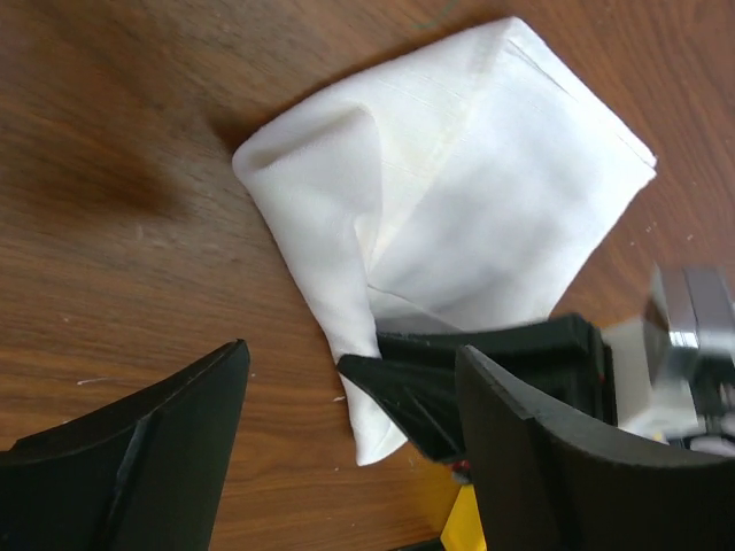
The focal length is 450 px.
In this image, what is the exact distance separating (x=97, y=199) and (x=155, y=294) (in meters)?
0.05

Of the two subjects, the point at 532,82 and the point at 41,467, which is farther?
the point at 532,82

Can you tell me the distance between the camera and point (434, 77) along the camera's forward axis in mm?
188

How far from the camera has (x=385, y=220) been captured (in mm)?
222

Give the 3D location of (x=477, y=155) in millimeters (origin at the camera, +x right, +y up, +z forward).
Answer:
(51, 62, 225)

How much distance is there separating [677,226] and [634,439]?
1.367ft

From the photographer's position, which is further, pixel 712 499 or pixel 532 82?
pixel 532 82

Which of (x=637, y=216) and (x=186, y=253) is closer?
(x=186, y=253)

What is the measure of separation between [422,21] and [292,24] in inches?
2.13

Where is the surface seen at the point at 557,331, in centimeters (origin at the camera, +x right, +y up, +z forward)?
(8.9, -2.5, 21.7)

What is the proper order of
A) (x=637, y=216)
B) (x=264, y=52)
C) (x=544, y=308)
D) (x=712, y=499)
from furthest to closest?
(x=637, y=216)
(x=544, y=308)
(x=264, y=52)
(x=712, y=499)

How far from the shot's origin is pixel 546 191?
10.52 inches

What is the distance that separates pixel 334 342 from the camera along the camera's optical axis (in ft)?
0.78

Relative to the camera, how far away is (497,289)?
0.964 ft

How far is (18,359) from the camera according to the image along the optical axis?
0.17 m

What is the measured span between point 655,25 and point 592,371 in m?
0.19

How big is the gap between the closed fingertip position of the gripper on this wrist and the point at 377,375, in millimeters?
93

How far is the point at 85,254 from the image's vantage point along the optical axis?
0.532 ft

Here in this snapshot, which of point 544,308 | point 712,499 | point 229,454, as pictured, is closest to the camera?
point 712,499

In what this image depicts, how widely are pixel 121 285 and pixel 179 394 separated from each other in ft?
0.33

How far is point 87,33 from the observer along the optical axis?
0.420 feet

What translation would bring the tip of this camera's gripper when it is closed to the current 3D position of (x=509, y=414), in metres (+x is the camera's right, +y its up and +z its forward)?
(0.036, -0.004, -0.055)

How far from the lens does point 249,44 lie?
15.0cm

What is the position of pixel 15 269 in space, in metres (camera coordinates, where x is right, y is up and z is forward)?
(-0.125, 0.003, 0.154)

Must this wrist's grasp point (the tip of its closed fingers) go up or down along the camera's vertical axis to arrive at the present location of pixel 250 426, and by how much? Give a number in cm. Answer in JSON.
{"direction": "down", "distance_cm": 6.4}

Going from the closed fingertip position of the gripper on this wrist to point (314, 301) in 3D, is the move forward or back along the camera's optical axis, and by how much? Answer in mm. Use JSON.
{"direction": "forward", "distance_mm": 69}

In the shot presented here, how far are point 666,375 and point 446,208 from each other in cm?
12.4
